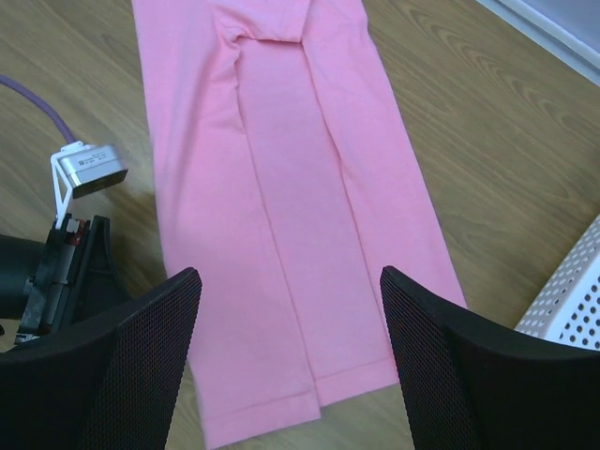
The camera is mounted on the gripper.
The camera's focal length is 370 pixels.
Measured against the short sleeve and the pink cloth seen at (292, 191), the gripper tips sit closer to the pink cloth.
